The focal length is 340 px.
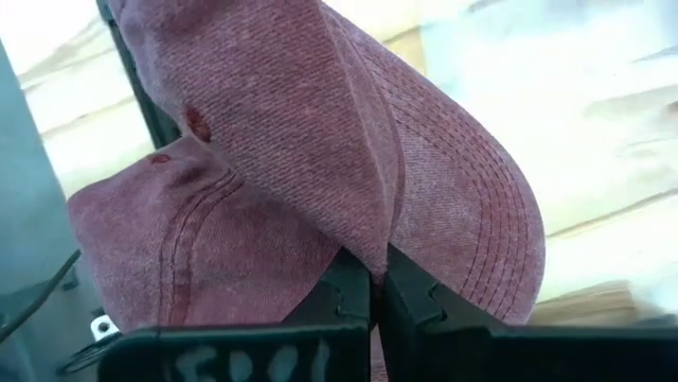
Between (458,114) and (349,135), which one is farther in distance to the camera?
(458,114)

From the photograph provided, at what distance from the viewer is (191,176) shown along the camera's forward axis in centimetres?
12.2

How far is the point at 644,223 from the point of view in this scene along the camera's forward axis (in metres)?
0.301

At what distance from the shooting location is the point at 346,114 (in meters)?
0.086

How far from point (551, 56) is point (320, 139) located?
0.302 metres

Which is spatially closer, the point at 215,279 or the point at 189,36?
the point at 189,36

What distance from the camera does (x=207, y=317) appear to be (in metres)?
0.118

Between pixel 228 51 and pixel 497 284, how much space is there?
118mm

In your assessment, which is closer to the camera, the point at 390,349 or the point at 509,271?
the point at 390,349

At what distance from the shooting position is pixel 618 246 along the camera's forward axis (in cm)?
30.3

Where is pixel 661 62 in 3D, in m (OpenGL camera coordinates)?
(0.273, 0.113, -0.291)

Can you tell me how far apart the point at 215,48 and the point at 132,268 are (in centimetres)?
8.1

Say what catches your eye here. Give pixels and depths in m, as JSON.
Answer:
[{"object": "held hat", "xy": [317, 159], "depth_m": 0.086}]

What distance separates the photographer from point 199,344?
0.035m

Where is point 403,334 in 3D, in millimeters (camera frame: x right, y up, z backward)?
(13, -29, -70)

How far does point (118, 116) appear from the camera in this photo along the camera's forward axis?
31.5cm

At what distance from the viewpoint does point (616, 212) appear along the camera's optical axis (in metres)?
0.302
